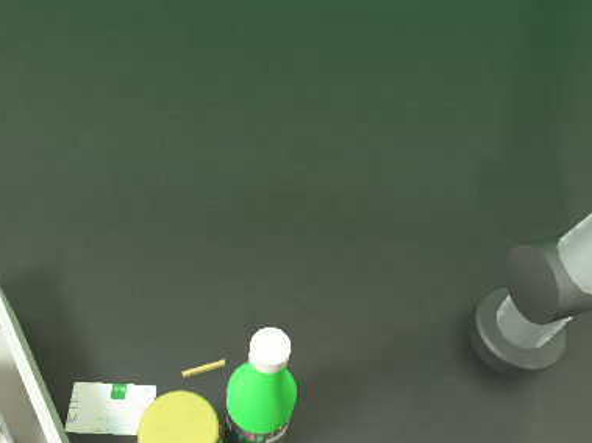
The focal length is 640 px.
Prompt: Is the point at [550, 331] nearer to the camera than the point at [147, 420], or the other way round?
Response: That would be the point at [147, 420].

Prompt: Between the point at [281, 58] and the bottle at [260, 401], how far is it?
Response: About 63.9 cm.

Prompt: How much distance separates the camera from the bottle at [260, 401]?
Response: Maybe 51.2 cm.

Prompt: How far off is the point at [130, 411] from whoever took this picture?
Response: About 65.9 cm from the camera.

